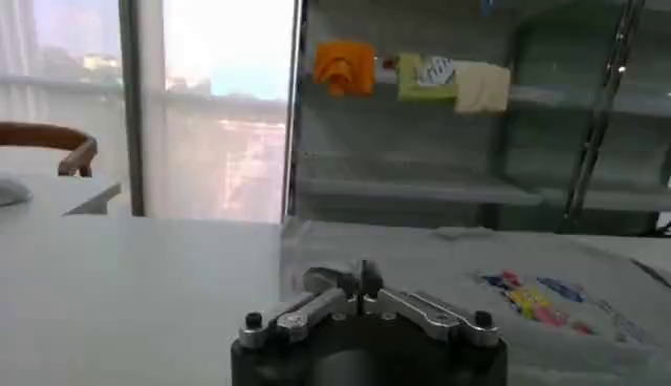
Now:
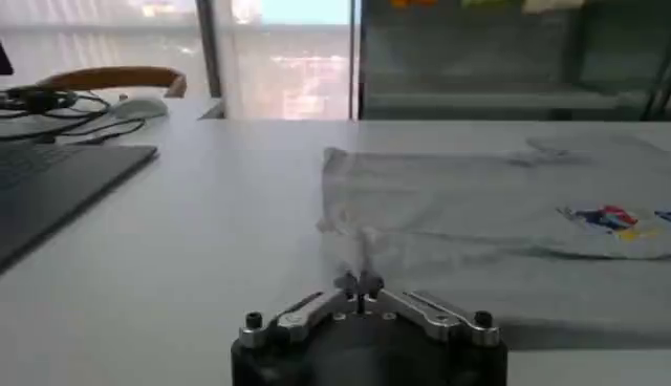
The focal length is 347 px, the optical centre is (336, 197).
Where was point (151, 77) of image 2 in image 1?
[54, 138]
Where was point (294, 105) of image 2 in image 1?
[222, 180]
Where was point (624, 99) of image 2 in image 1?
[545, 197]
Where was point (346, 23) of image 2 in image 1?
[284, 102]
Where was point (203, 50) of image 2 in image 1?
[126, 114]
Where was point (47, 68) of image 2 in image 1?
out of view
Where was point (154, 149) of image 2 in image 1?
out of view
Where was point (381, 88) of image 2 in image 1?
[315, 173]
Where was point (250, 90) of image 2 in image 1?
[175, 160]
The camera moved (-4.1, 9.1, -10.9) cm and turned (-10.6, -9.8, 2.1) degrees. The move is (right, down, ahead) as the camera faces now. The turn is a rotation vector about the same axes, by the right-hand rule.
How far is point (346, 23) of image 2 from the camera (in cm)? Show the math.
In image 1: (284, 102)
Lens distortion: small
Without the rotation = (284, 102) rotated by (10.6, 9.8, -2.1) degrees = (337, 31)
Parallax in x = 337 − 346 = -9 px, too small to triangulate
Depth ≈ 161.1 cm
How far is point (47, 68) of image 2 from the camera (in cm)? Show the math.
In image 1: out of view, so can't triangulate
Depth ≈ 176.5 cm
